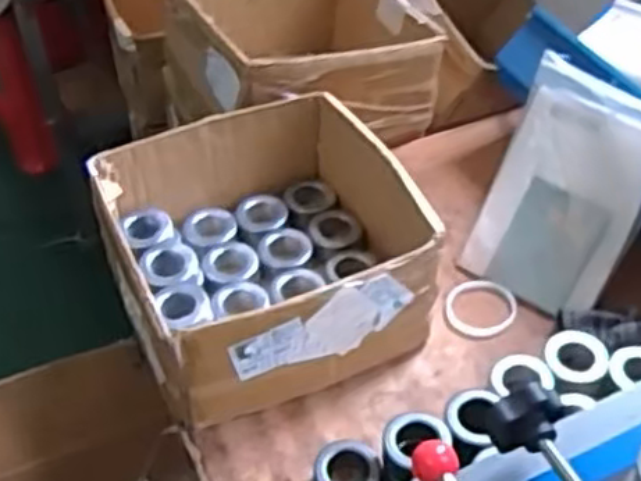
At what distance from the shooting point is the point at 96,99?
2043 millimetres

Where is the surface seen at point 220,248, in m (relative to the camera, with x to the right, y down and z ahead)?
(-0.125, 0.010, 1.137)

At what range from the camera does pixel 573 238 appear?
108.2cm

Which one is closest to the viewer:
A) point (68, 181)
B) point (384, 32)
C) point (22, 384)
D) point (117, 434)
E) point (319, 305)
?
point (319, 305)

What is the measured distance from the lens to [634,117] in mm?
1055

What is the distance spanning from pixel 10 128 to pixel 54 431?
4.159ft

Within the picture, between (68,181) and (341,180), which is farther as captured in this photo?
(68,181)

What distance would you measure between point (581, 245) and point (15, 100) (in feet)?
5.076

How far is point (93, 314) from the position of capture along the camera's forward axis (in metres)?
2.018

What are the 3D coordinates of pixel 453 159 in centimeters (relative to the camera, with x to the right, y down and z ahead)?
(19.0, -11.6, 130.6)

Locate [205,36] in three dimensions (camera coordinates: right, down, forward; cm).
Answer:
(-15.3, -27.0, 120.7)

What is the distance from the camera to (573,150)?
109.6 centimetres

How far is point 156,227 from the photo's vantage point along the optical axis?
44.46 inches

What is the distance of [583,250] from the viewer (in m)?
1.078

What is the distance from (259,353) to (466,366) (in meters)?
0.270

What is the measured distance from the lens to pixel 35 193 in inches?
85.68

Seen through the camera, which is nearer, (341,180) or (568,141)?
(568,141)

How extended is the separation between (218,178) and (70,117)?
856mm

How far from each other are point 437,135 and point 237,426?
559 mm

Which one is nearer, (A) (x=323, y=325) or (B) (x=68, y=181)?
(A) (x=323, y=325)

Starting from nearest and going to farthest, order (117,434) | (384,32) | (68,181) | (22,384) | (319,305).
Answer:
(319,305) < (22,384) < (117,434) < (384,32) < (68,181)

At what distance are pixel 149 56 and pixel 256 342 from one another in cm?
72.4

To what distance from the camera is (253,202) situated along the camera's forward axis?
119.6cm
